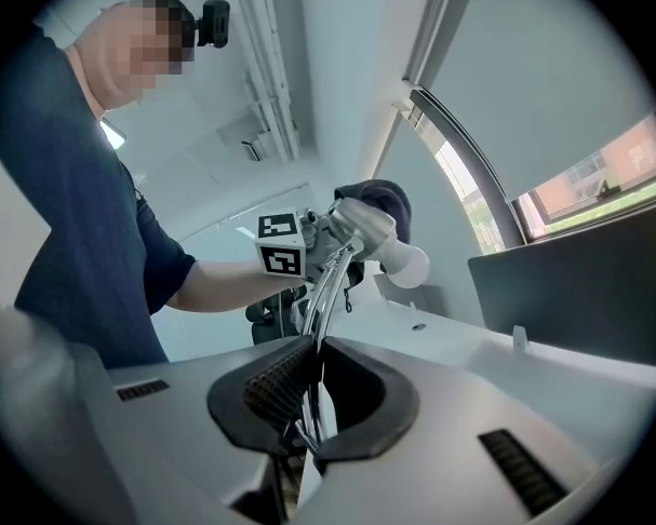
Q: Point to the white bulb.
A: [409, 268]
Q: Guess how far the spot at [474, 271] is from the lens. Roughly is fine. Write numbers in words.
A: Forty centimetres
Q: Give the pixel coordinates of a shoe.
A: No shoe in this image
